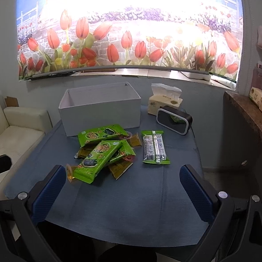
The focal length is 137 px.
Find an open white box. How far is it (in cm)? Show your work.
Location: (102, 117)
Opposite edges: (59, 114), (140, 102)
Apparent size = √((140 − 59)² + (114 − 102)²) = 82 px
Actual size ≈ 28.3 cm
Depth = focal length × actual size / apparent size = 137 × 28.3 / 82 = 47.3 cm
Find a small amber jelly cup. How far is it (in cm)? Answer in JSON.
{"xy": [69, 173], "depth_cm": 33.0}
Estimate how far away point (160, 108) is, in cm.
50.3
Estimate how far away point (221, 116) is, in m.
0.69
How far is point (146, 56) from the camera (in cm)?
62.5
